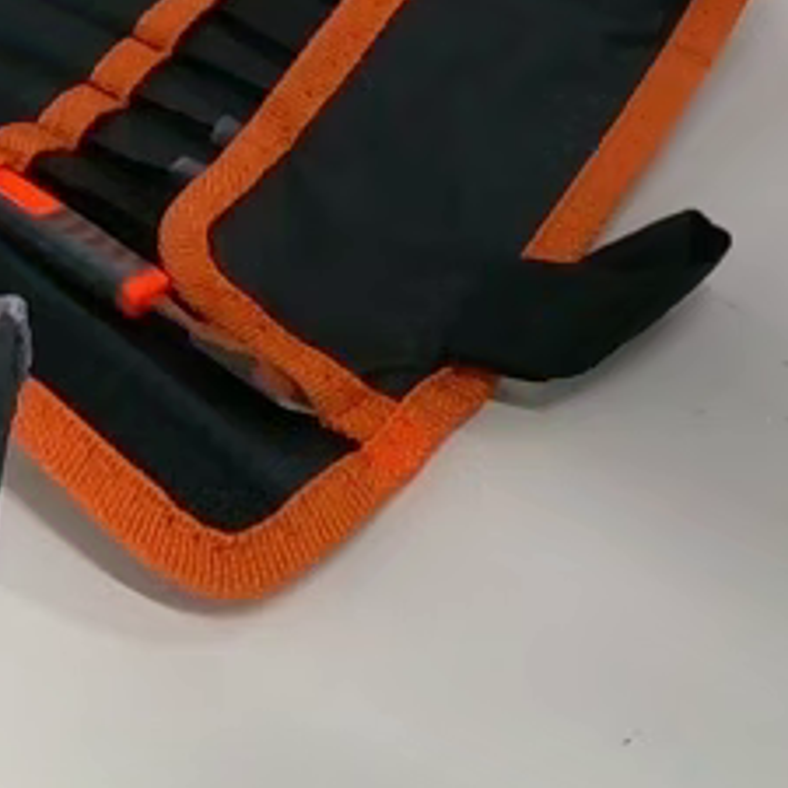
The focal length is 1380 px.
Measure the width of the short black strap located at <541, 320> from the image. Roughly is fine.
2 cm.

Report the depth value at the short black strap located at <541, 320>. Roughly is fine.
23 cm.

